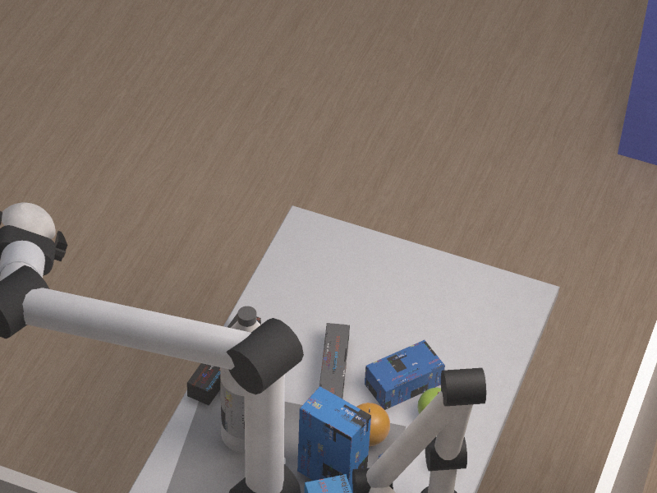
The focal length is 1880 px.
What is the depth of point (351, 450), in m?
3.02
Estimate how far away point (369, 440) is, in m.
3.08
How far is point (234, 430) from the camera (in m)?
3.14
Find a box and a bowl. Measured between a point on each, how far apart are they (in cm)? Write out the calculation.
Box: pixel (403, 375), depth ≈ 323.9 cm
Bowl: pixel (29, 218), depth ≈ 306.2 cm
Difference across the image ≈ 66.9 cm
Depth difference = 323.9 - 306.2 = 17.7 cm
Total distance = √(difference across the image² + depth difference²) = √(66.9² + 17.7²) = 69.2 cm
